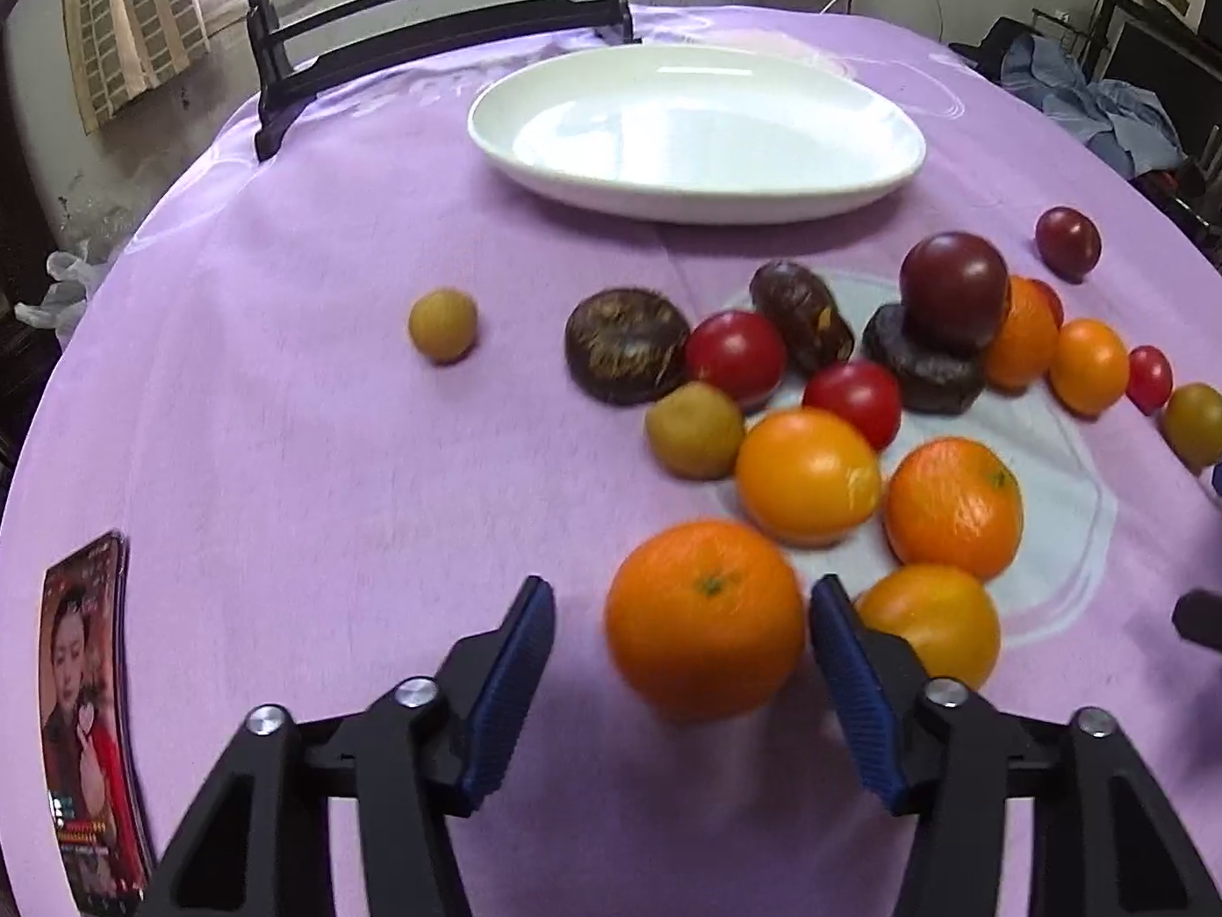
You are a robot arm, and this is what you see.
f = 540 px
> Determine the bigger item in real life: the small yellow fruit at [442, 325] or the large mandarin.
large mandarin
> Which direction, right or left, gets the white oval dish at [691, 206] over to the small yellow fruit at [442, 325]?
left
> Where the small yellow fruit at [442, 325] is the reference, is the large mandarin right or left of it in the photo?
right
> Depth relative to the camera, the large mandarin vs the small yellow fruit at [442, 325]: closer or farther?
closer
